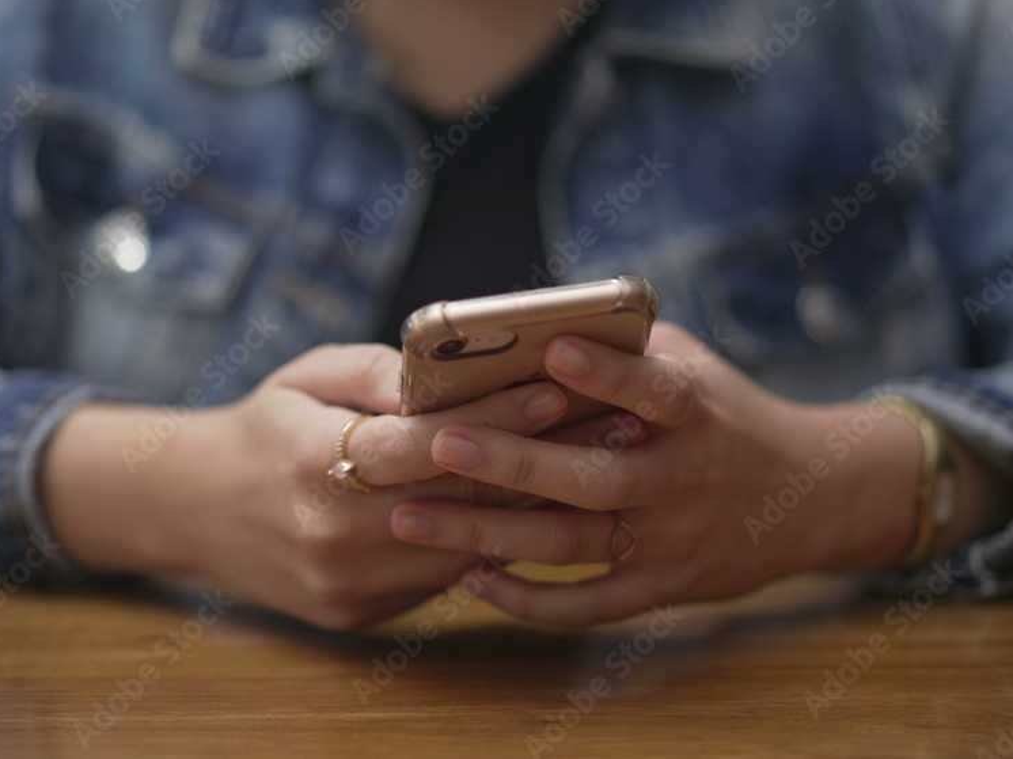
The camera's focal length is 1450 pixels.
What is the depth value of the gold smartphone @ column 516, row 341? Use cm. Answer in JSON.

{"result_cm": 36.8}

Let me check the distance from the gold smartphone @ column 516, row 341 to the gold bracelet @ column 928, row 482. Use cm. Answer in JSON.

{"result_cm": 17.5}

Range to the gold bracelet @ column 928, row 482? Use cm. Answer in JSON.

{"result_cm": 47.1}

